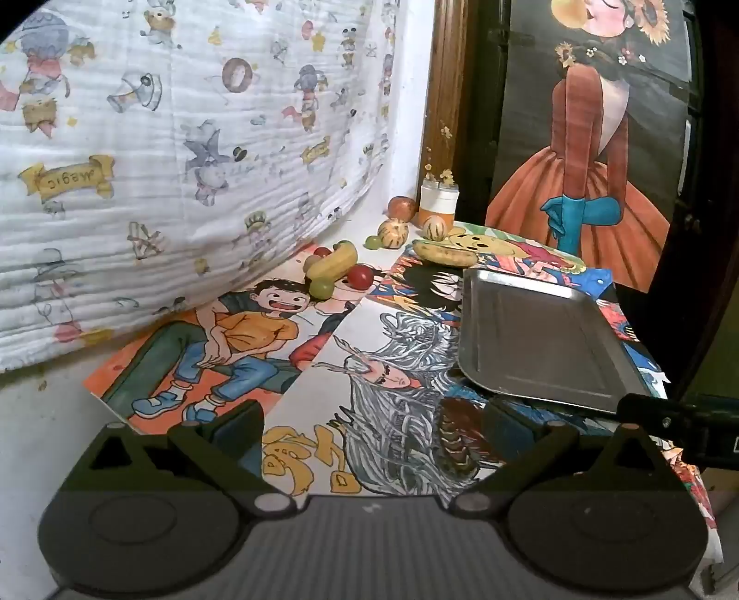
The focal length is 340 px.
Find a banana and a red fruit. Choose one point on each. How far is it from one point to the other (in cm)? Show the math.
Banana: pixel (434, 253), depth: about 51.4 cm
Red fruit: pixel (360, 276), depth: about 40.8 cm
Offset across the image: about 12.1 cm
Depth offset = 51.4 - 40.8 = 10.6 cm
Straight-line distance = sqrt(offset across the image^2 + depth offset^2) = sqrt(12.1^2 + 10.6^2) = 16.1 cm
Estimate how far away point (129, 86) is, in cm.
14.6
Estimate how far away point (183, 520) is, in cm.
4.8
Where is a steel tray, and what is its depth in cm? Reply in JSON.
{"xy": [532, 338], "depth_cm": 34.8}
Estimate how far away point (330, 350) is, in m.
0.287
